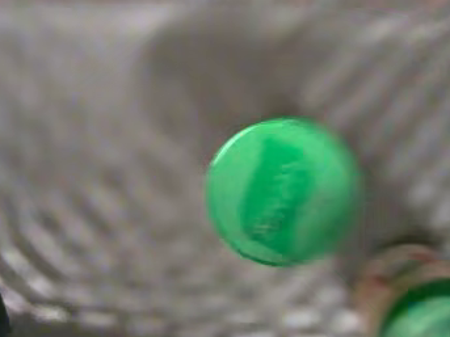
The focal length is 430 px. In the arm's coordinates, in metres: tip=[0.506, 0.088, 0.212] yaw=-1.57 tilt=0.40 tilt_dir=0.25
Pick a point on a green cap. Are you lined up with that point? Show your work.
Green cap: at (282, 181)
Going straight down, the gripper lands at: (259, 225)
Gap right in the picture ≈ 0.010 m
Gap up in the picture ≈ 0.020 m
Picture right, in the arm's axes = (cos(yaw), sin(yaw)) = (cos(-1.57), sin(-1.57)) = (0.001, -1.000)
Picture up, in the arm's axes = (-sin(yaw), cos(yaw)) = (1.000, 0.001)
Move = gap right * picture right + gap up * picture up = 0.010 * (0.001, -1.000) + 0.020 * (1.000, 0.001) = (0.020, -0.010) m
Target = tip + move = (0.506, 0.088) + (0.020, -0.010) = (0.526, 0.078) m
Length of the move = sqrt(0.020^2 + (-0.010)^2) = 0.022 m
Lined up (within 0.02 m)? 0.022 >= 0.02, so no
